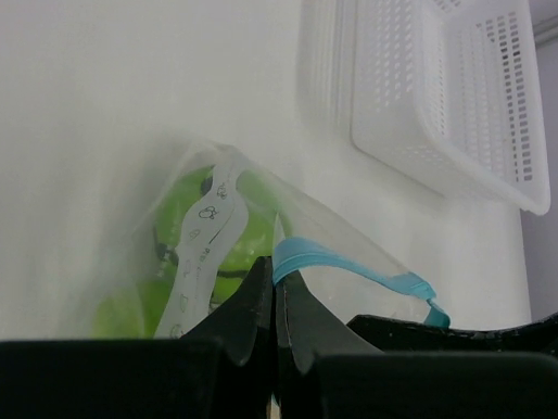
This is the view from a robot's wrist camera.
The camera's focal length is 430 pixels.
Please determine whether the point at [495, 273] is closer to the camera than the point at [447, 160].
no
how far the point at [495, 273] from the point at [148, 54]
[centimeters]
around 52.8 centimetres
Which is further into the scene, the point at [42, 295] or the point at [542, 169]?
the point at [542, 169]
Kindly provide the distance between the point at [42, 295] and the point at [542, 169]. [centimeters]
around 50.9 centimetres
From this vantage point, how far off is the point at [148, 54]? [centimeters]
around 30.0 centimetres
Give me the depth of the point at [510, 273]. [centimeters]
around 62.2 centimetres
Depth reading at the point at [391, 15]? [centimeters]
around 40.4 centimetres
